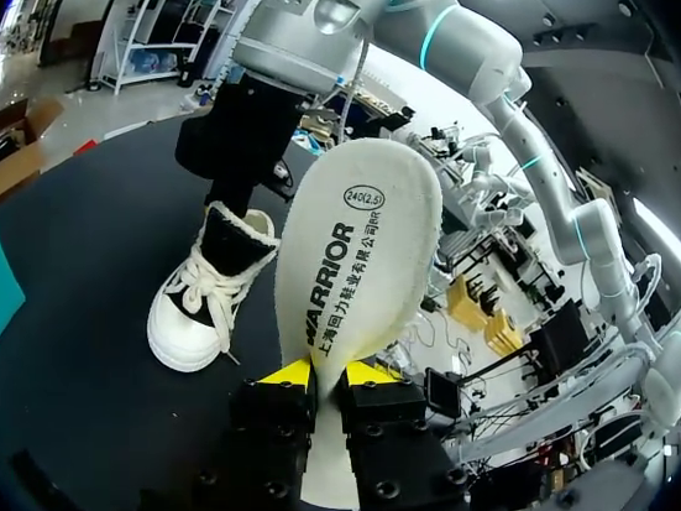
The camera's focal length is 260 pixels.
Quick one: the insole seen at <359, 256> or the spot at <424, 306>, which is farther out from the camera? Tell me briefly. The spot at <424, 306>, by depth.
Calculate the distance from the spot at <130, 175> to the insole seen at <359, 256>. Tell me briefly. approx 0.478 meters
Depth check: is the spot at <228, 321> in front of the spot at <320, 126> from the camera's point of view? yes
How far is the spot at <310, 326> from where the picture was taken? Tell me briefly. Close to 0.104 meters.
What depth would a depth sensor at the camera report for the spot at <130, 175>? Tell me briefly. About 0.342 meters from the camera.
